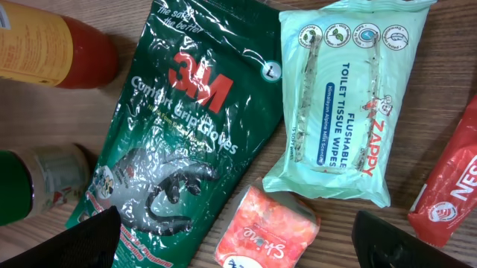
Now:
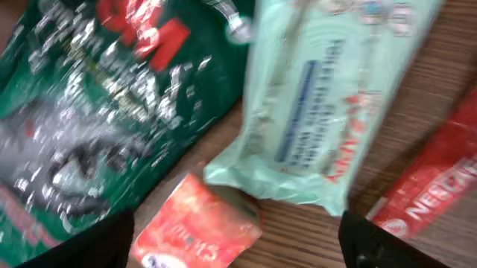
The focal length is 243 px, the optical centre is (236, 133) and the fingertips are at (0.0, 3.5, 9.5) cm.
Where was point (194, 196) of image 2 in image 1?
[257, 204]
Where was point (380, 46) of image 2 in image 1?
[383, 60]
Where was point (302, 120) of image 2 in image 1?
[331, 129]
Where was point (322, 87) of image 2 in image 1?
[342, 101]
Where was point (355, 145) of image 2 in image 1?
[380, 141]
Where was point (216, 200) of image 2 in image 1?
[275, 205]
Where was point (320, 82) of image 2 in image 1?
[340, 97]
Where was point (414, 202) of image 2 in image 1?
[458, 185]
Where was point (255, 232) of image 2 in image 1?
[312, 228]
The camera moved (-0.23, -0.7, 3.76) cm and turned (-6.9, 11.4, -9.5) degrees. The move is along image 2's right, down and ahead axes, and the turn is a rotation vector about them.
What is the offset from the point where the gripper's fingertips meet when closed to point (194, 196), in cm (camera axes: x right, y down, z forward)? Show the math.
In image 1: (257, 204)
Lens distortion: small
Without the rotation = (257, 204) rotated by (6.9, -11.4, 9.5) degrees = (199, 172)
Parallax in y = 172 - 196 = -24 px
Pixels from centre = 172 - 133 = 39 px
Depth = (focal length × move down - pixels from centre × move ahead) / parallax = (243 × (-0.7) - 39 × 3.76) / (-24) = (-170.1 - 146.64) / (-24) = -316.74 / (-24) = 13.2 cm
Right of the camera = (x - centre x) × depth / focal length = (194 - 236) × 13.2 / 243 = -2.3 cm
Down from the camera = (y - centre y) × depth / focal length = (196 - 133) × 13.2 / 243 = 3.4 cm
From the fingertips = (right, down, depth) - fingertips = (-2.3, 3.4, 13.2) - (0.0, 3.5, 9.5) = (-2.3, -0.1, 3.7) cm
Would closing now pinch that exact spot? no
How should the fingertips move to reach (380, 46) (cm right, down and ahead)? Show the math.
In image 1: (383, 60)
Lens distortion: small
Without the rotation = (383, 60) rotated by (6.9, -11.4, 9.5) degrees = (339, 56)
Parallax in x = 339 - 380 = -41 px
Pixels from centre = 339 - 236 = 103 px
Depth = (focal length × move right - pixels from centre × move ahead) / parallax = (243 × (-0.23) - 103 × 3.76) / (-41) = (-55.89 - 387.28) / (-41) = -443.17 / (-41) = 10.8 cm
Right of the camera = (x - centre x) × depth / focal length = (380 - 236) × 10.8 / 243 = 6.4 cm
Down from the camera = (y - centre y) × depth / focal length = (46 - 133) × 10.8 / 243 = -3.9 cm
From the fingertips = (right, down, depth) - fingertips = (6.4, -3.9, 10.8) - (0.0, 3.5, 9.5) = (6.4, -7.4, 1.3) cm
Would closing now pinch that exact spot? no
